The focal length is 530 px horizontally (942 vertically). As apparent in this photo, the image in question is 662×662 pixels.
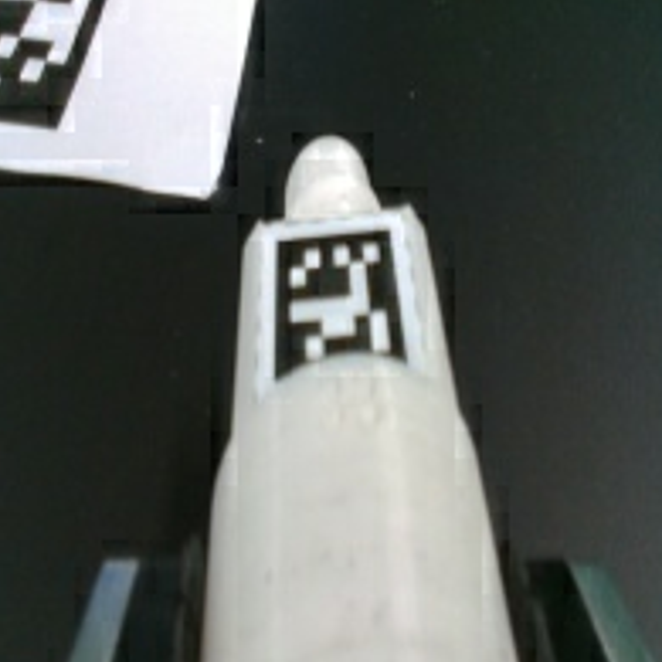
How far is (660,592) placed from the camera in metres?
0.103

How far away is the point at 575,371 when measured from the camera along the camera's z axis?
0.122 m

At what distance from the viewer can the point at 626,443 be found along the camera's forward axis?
0.115 metres

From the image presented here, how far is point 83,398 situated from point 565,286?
0.114 m

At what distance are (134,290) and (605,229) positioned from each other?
119 millimetres

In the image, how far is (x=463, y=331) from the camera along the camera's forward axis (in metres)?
0.126

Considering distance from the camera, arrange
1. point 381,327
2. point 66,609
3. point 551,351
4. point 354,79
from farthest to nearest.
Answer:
point 354,79, point 551,351, point 66,609, point 381,327

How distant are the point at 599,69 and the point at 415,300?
0.390 ft

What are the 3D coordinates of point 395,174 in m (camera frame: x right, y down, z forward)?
(0.018, -0.024, 0.146)

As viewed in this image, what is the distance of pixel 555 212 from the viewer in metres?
0.140

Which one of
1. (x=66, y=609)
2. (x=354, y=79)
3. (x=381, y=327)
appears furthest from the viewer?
(x=354, y=79)

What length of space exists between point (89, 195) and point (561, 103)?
0.133 meters

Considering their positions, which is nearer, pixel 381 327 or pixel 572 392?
pixel 381 327

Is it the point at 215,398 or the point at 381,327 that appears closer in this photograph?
the point at 381,327

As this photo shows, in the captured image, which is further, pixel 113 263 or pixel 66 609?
pixel 113 263

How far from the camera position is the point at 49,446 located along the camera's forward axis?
0.380 ft

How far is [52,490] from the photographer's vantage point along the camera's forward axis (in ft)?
0.367

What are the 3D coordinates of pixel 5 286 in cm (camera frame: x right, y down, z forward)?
(-8.1, -0.6, 13.2)

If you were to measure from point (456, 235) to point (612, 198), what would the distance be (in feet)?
0.139

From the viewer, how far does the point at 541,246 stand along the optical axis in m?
0.136

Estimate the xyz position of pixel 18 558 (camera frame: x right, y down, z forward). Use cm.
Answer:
(-6.2, 2.5, 10.6)

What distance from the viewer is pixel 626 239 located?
0.449ft

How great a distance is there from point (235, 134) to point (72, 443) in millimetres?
65
